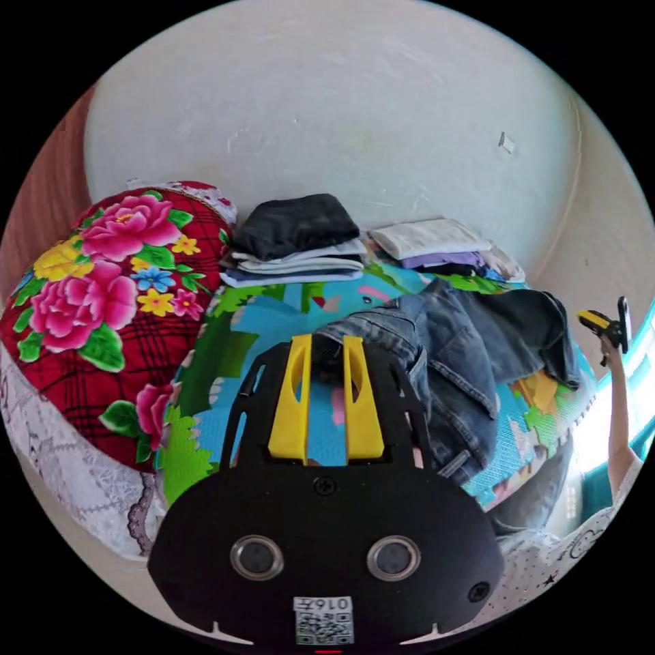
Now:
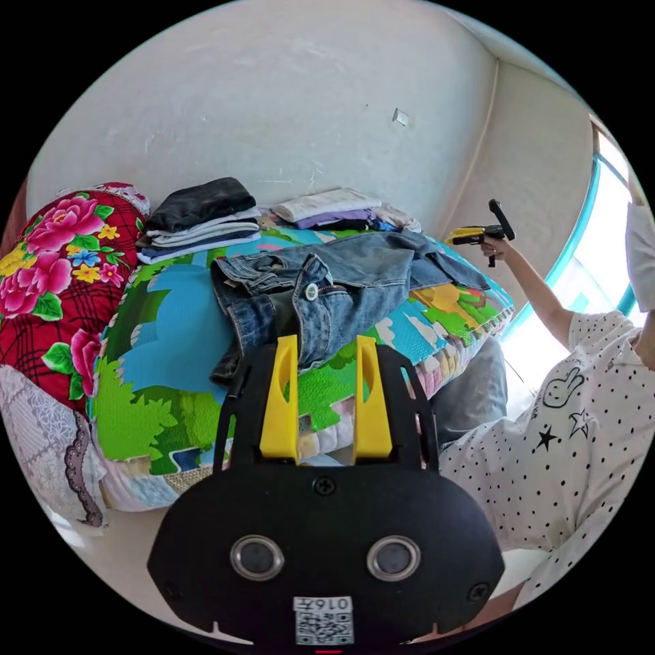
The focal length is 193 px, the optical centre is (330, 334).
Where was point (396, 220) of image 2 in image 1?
[502, 267]
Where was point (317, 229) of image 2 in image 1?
[422, 271]
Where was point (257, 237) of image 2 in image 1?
[359, 275]
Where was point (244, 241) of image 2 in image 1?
[344, 279]
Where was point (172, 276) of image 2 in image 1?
[261, 314]
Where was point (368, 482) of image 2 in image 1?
on the gripper
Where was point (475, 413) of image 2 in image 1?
[525, 509]
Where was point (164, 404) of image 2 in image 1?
hidden
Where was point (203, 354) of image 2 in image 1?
hidden
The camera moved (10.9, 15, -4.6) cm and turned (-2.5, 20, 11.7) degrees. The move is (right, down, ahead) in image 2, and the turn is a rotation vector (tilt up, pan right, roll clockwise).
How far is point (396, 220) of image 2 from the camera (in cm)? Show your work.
In image 1: (502, 267)
Lens distortion: too large to triangulate
Estimated depth ≈ 95.7 cm
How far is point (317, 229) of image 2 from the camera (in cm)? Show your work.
In image 1: (422, 271)
Lens distortion: too large to triangulate
Estimated depth ≈ 80.1 cm
